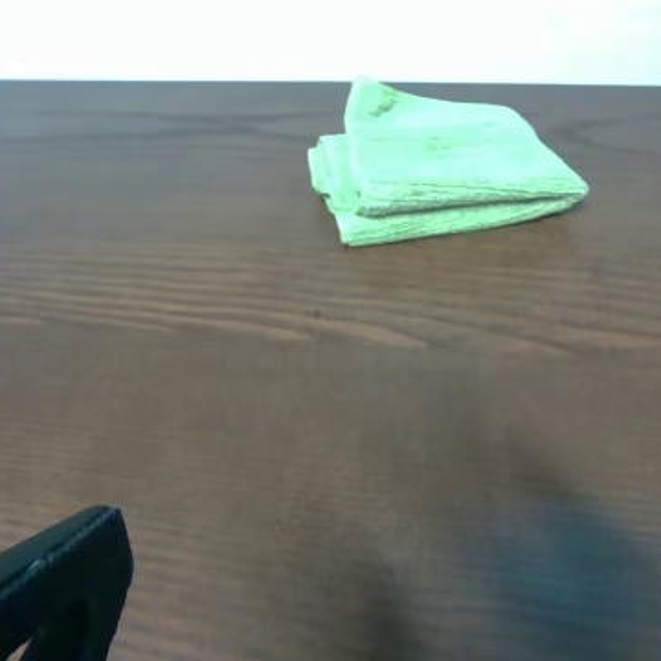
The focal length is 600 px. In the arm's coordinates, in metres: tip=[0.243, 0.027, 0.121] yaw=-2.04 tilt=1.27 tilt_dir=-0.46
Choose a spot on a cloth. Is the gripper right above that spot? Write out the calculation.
Cloth: at (436, 166)
Going straight down, the gripper lands: below the image
Gap right in the image ≈ 0.021 m
Gap up in the image ≈ 0.301 m
Image right, in the arm's axes = (cos(yaw), sin(yaw)) = (cos(-2.04), sin(-2.04)) = (-0.452, -0.892)
Image up, in the arm's axes = (-sin(yaw), cos(yaw)) = (0.892, -0.452)
Move = gap right * image right + gap up * image up = 0.021 * (-0.452, -0.892) + 0.301 * (0.892, -0.452) = (0.259, -0.155) m
Goal = tip + move = (0.243, 0.027) + (0.259, -0.155) = (0.502, -0.128) m
Distance to move = sqrt(0.259^2 + (-0.155)^2) = 0.302 m
Lined up (within 0.02 m)? 0.302 >= 0.02, so no
